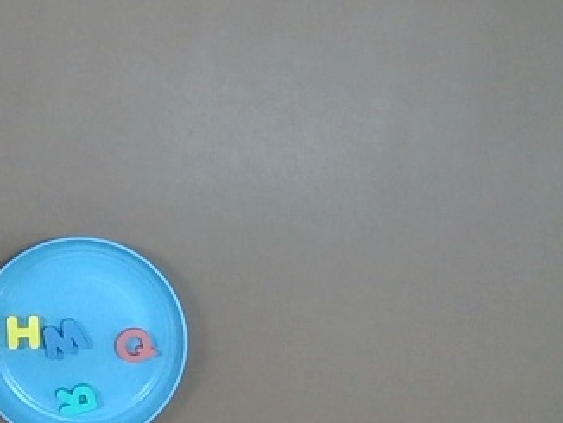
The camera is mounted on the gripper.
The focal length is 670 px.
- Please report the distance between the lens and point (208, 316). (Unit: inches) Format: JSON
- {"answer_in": 25.2}
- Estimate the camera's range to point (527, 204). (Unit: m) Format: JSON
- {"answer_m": 0.697}
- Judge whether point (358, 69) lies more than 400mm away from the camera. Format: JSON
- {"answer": true}
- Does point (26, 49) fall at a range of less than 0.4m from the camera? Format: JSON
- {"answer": false}
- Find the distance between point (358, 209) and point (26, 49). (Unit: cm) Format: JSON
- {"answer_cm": 34.9}
